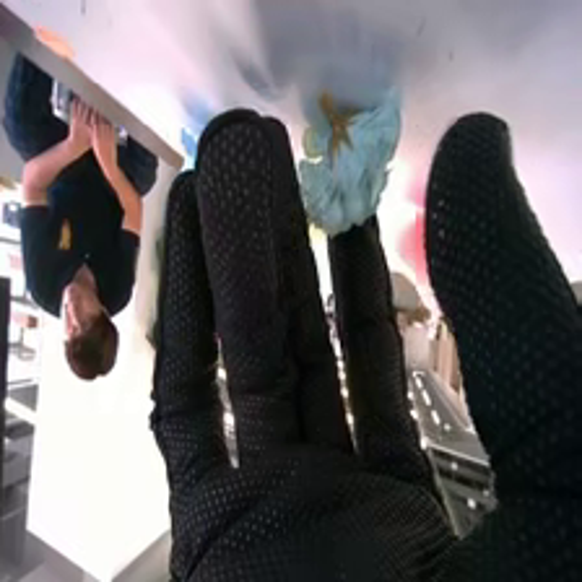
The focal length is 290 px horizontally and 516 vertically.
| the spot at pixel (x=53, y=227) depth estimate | 131 cm |
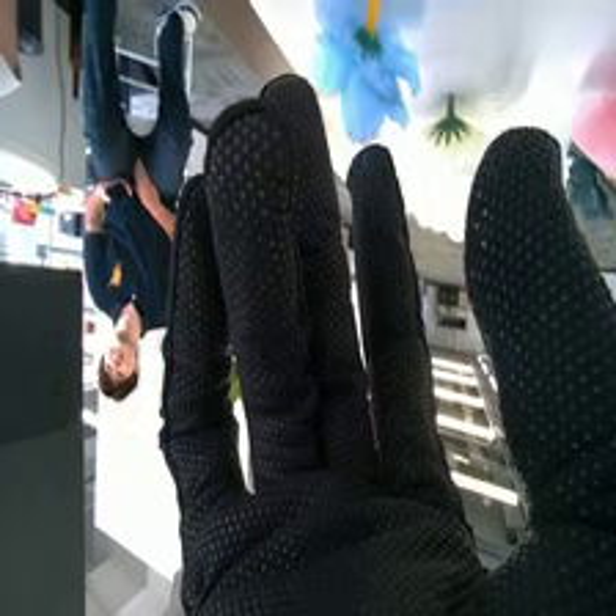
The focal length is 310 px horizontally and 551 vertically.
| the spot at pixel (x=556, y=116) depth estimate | 17 cm |
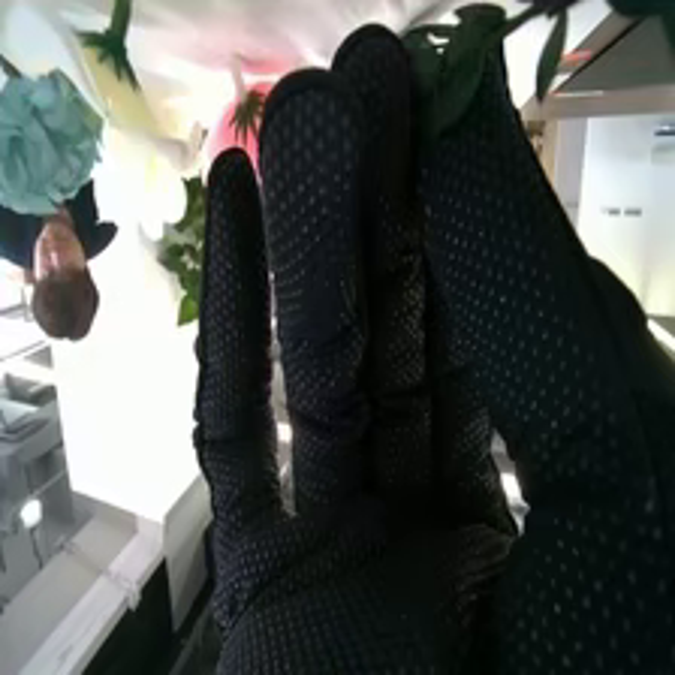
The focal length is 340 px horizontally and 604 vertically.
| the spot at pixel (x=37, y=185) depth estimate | 12 cm |
